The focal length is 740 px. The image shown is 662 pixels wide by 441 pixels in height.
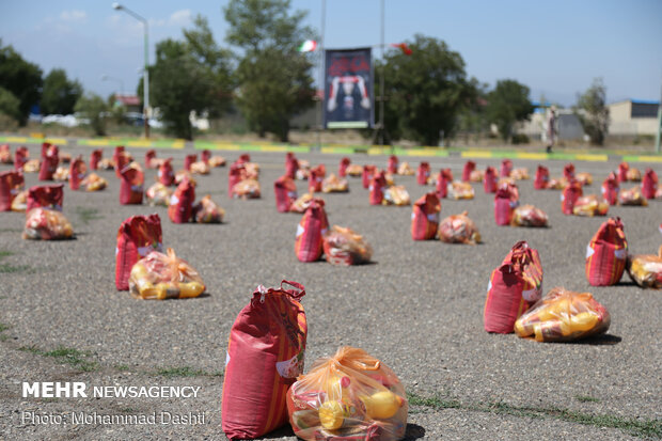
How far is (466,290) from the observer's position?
27.1 feet

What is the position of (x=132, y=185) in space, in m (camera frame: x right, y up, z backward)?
(-4.01, 0.71, -15.06)

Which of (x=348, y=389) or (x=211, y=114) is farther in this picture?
(x=211, y=114)

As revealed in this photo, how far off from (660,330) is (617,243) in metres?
1.84

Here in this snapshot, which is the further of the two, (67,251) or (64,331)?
(67,251)

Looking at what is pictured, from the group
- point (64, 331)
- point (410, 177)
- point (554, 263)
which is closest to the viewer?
point (64, 331)

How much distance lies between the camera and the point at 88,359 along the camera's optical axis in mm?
5641

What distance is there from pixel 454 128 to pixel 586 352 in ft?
138

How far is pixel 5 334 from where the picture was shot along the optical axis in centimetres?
616

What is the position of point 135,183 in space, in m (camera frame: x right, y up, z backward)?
(-3.97, 0.76, -15.09)

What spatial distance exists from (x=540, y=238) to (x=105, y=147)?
92.5 ft

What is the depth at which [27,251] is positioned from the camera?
9.85m

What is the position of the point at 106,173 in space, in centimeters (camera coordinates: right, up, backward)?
(-687, 144, -2273)

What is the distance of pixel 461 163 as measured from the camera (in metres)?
29.0

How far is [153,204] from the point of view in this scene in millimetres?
14906

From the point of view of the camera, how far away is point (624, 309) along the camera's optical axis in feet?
24.2

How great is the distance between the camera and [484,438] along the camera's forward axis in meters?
4.29

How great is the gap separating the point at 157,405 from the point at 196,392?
315mm

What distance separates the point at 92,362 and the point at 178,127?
4774 centimetres

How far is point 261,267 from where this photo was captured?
30.7ft

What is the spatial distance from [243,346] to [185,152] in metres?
30.5

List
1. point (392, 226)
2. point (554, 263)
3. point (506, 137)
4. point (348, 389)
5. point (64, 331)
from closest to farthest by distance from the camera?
point (348, 389) → point (64, 331) → point (554, 263) → point (392, 226) → point (506, 137)

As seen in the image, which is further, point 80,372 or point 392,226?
point 392,226
